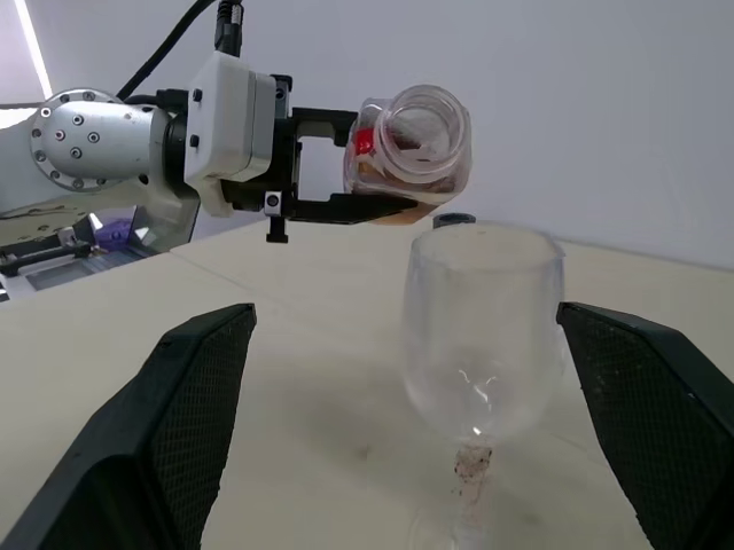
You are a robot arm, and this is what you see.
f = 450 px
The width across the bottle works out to six centimetres.
